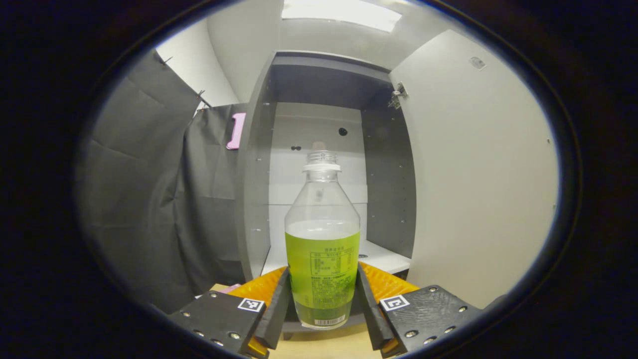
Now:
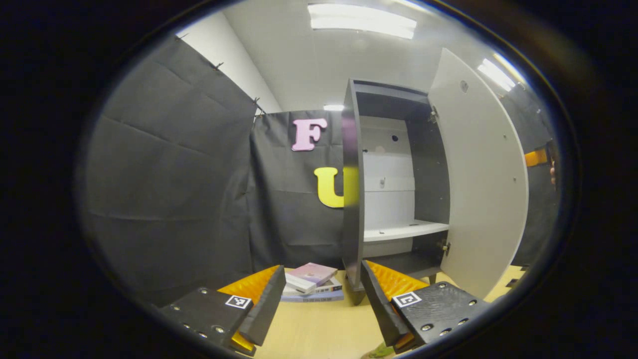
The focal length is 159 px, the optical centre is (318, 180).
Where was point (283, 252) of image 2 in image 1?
[217, 266]
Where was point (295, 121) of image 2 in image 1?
[234, 115]
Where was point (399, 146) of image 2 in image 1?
[348, 142]
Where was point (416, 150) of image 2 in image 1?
[371, 148]
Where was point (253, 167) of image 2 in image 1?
[184, 168]
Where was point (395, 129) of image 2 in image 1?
[347, 121]
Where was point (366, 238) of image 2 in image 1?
hidden
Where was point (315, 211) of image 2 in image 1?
hidden
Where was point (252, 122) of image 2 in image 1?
[191, 118]
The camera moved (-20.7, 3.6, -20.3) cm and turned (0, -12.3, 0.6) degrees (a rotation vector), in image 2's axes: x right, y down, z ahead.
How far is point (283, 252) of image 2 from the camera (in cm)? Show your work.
Same point in image 1: (217, 266)
Lens distortion: too large to triangulate
Depth by eye ~ 98.9 cm
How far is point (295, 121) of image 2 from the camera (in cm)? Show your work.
Same point in image 1: (234, 115)
Lens distortion: too large to triangulate
Depth by eye ~ 134.6 cm
